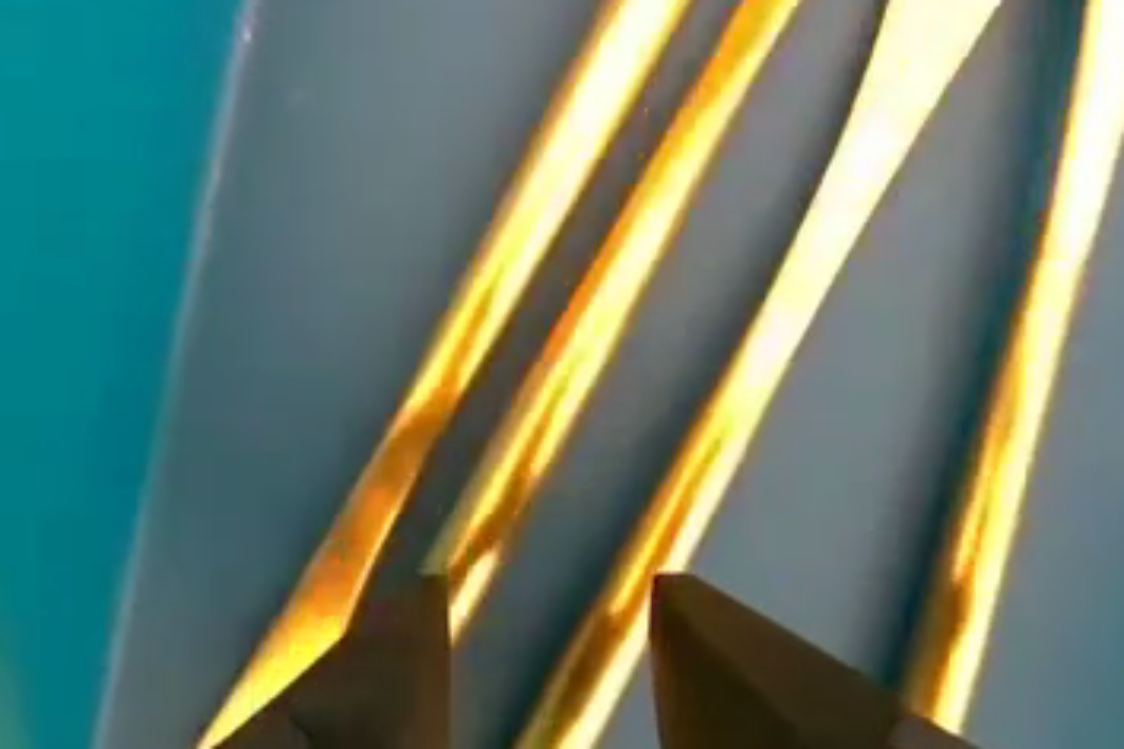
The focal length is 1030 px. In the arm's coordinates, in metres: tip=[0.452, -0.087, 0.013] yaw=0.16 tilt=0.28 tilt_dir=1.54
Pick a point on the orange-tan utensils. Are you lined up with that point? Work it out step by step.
Orange-tan utensils: pixel (601, 331)
Going straight down, the gripper lands at: (526, 581)
Offset right in the picture ≈ 0.008 m
Offset up in the picture ≈ 0.030 m
Picture right, in the arm's axes = (cos(yaw), sin(yaw)) = (cos(0.16), sin(0.16)) = (0.987, 0.159)
Picture up, in the arm's axes = (-sin(yaw), cos(yaw)) = (-0.159, 0.987)
Move = offset right × picture right + offset up × picture up = 0.008 × (0.987, 0.159) + 0.030 × (-0.159, 0.987) = (0.003, 0.031) m
New position = tip + move = (0.452, -0.087) + (0.003, 0.031) = (0.455, -0.056) m
Length of the move = √(0.003² + 0.031²) = 0.031 m
Lined up (within 0.02 m)? 0.031 ≥ 0.02, so no
